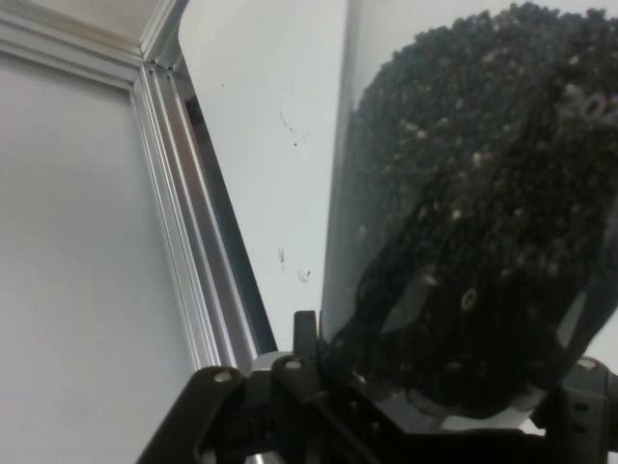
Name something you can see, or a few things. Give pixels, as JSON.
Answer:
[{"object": "cup", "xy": [473, 204]}]

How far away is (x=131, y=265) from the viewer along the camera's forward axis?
0.697 meters

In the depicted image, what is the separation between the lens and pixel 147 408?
588mm

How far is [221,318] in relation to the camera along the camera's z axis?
2.130ft

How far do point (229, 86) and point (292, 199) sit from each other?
0.602 ft

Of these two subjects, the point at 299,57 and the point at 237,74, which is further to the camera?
the point at 237,74

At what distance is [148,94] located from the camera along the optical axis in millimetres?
877

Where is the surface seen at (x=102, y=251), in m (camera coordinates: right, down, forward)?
(-0.241, 0.024, 0.686)

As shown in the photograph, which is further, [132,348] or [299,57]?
[132,348]

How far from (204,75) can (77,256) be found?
0.248 m

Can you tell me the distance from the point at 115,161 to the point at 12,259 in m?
0.236

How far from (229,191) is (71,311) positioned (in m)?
0.209

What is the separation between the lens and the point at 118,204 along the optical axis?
29.61 inches

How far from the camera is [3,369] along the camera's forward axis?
1.737ft

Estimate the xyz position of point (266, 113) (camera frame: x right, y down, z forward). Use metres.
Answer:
(-0.041, -0.110, 0.543)

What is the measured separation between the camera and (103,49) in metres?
0.873

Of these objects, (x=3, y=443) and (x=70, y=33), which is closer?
(x=3, y=443)

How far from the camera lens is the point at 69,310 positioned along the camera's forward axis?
0.608 m
